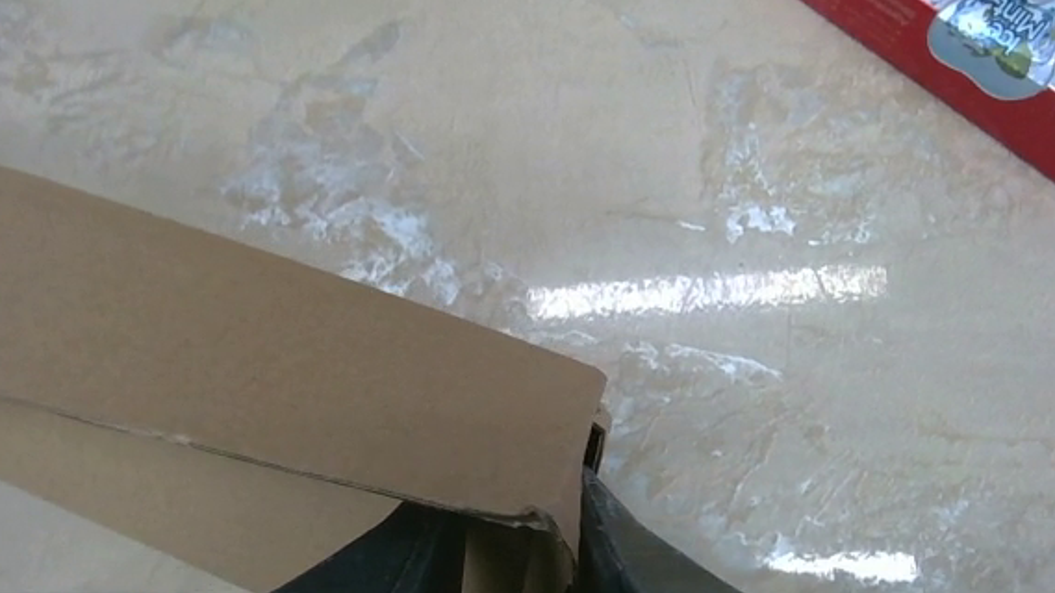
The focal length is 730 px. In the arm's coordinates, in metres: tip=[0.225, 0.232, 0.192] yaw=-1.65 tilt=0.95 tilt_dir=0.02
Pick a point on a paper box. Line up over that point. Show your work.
Paper box: pixel (208, 395)
Spot straight below the gripper: (510, 480)
Error right in the image ≈ -0.051 m
Error up in the image ≈ 0.016 m
Image right, in the arm's axes = (cos(yaw), sin(yaw)) = (cos(-1.65), sin(-1.65)) = (-0.079, -0.997)
Image up, in the arm's axes = (-sin(yaw), cos(yaw)) = (0.997, -0.079)
Move = error right × image right + error up × image up = -0.051 × (-0.079, -0.997) + 0.016 × (0.997, -0.079) = (0.020, 0.050) m
Goal = tip + move = (0.225, 0.232) + (0.020, 0.050) = (0.245, 0.282) m
Distance to move = √(0.020² + 0.050²) = 0.054 m
Already lined up (within 0.02 m)? 0.054 ≥ 0.02, so no
